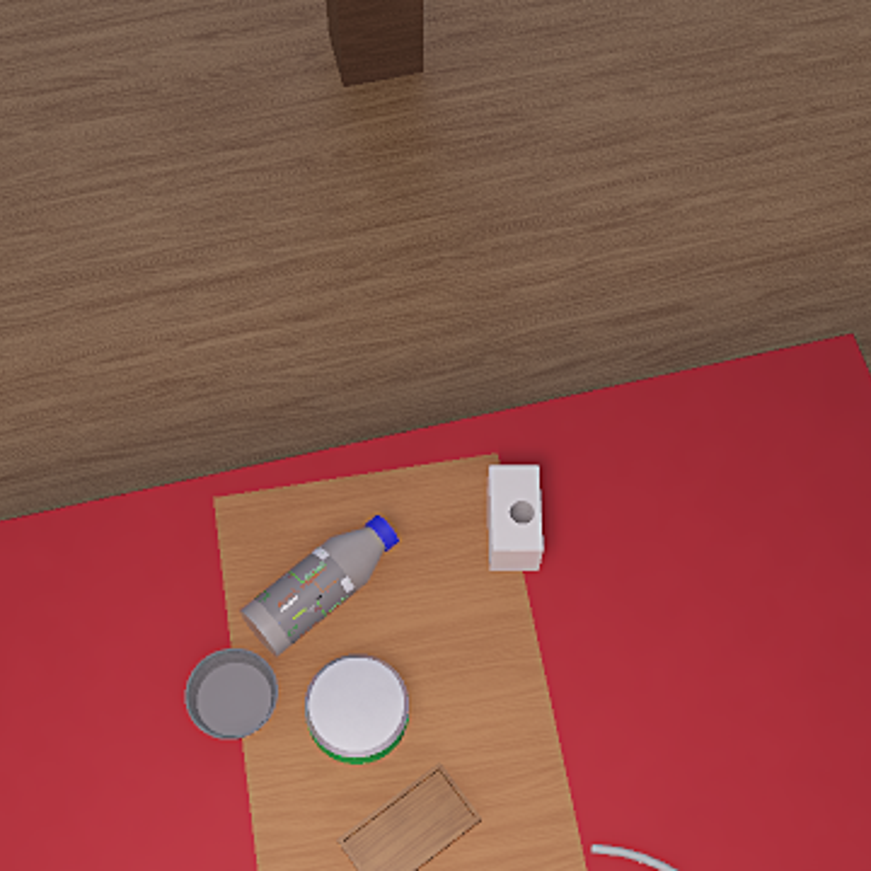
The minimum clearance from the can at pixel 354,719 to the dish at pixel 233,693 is 0.023 m.
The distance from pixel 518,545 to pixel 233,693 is 0.268 m.
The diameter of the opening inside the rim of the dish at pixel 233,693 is 0.071 m.
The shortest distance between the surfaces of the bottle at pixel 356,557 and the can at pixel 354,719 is 0.034 m.
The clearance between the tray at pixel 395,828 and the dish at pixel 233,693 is 0.108 m.
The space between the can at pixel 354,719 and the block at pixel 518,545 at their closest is 0.125 m.
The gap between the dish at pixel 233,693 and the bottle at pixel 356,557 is 0.009 m.
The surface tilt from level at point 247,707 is 0 degrees.
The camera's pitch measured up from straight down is 25 degrees.
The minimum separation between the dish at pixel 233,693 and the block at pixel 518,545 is 0.205 m.
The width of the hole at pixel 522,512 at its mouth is 0.021 m.
